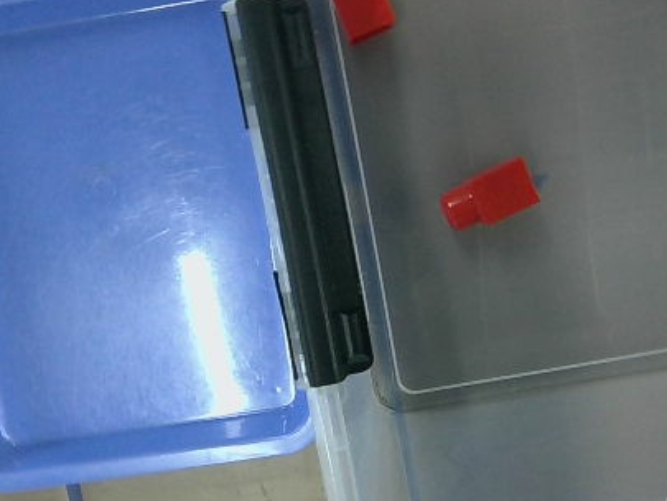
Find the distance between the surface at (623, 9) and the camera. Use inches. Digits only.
20
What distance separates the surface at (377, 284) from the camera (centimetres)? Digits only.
52
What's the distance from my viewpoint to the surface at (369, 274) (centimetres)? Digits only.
52
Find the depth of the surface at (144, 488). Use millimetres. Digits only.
550
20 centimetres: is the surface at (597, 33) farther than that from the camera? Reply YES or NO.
YES
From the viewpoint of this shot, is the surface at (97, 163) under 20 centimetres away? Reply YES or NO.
NO
